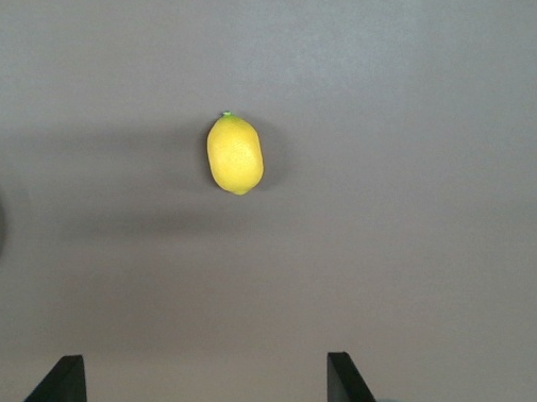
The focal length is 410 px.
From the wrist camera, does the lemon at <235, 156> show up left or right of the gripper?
right
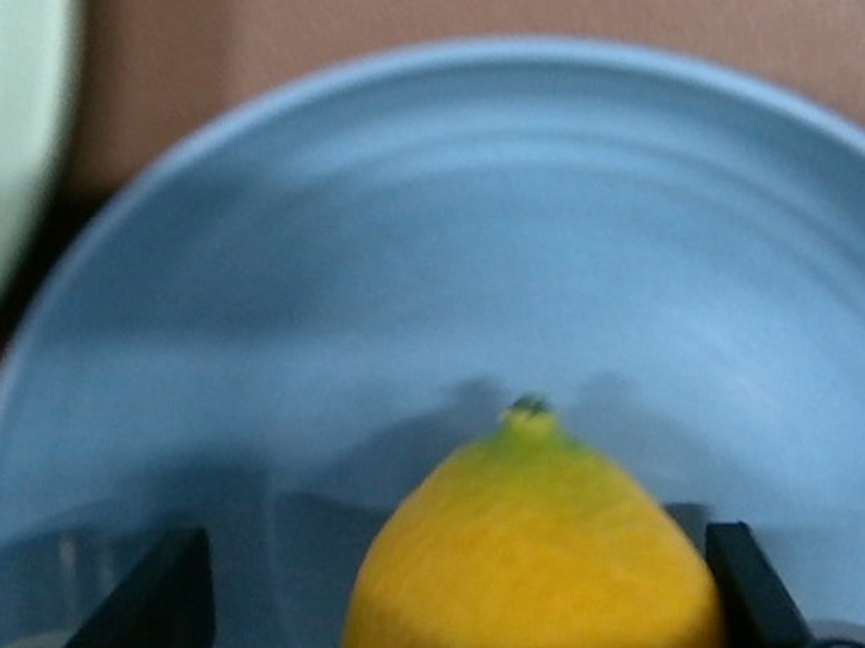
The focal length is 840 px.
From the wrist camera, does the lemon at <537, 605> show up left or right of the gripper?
right
